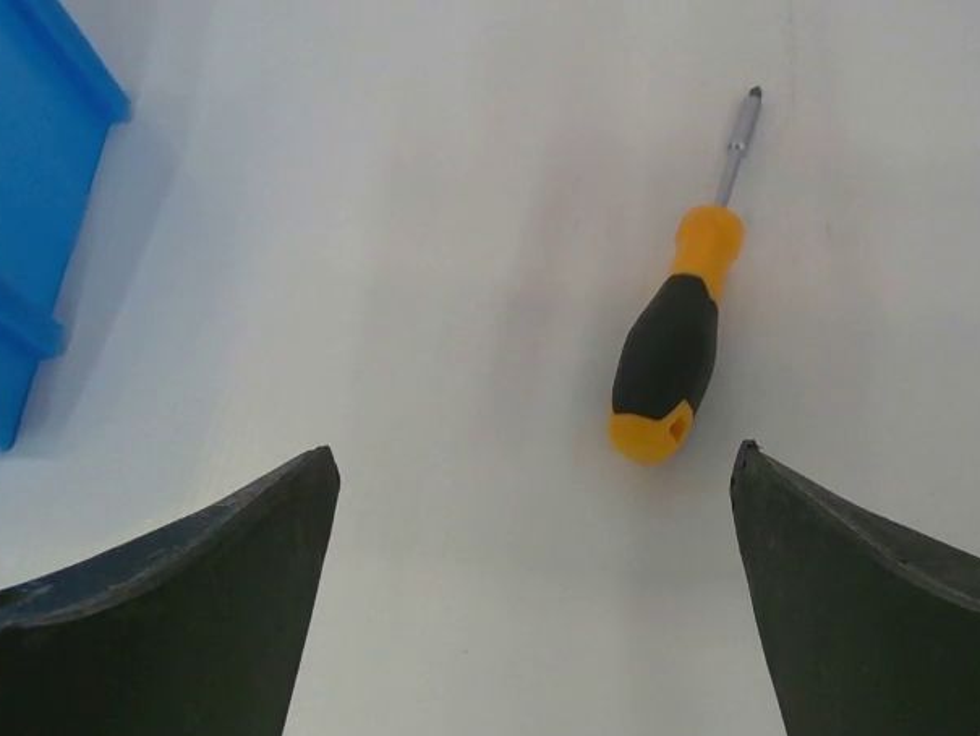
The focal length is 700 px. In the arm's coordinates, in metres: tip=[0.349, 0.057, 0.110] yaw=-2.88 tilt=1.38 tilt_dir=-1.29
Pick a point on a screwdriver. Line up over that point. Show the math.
Screwdriver: pixel (663, 373)
Where the gripper would land: (561, 576)
Offset right in the picture ≈ 0.037 m
Offset up in the picture ≈ 0.061 m
Picture right, in the arm's axes = (cos(yaw), sin(yaw)) = (cos(-2.88), sin(-2.88)) = (-0.966, -0.259)
Picture up, in the arm's axes = (-sin(yaw), cos(yaw)) = (0.259, -0.966)
Move = offset right * picture right + offset up * picture up = 0.037 * (-0.966, -0.259) + 0.061 * (0.259, -0.966) = (-0.020, -0.069) m
Goal = tip + move = (0.349, 0.057) + (-0.020, -0.069) = (0.329, -0.012) m
Distance to move = sqrt((-0.020)^2 + (-0.069)^2) = 0.072 m
Lined up to begin with (within 0.02 m)? 0.072 >= 0.02, so no
